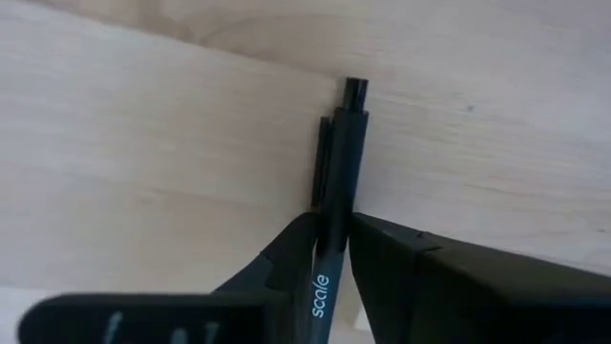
The Euclidean distance from the spot at pixel (70,64) to the black pen at pixel (336,172) measures 8 cm.
The Euclidean distance from the spot at pixel (352,231) to the spot at pixel (585,247) measures 9 cm.
The Euclidean distance from the spot at pixel (538,143) to the spot at pixel (313,158) measures 7 cm.
The Euclidean distance from the spot at pixel (258,93) to the spot at pixel (92,260) measures 8 cm.
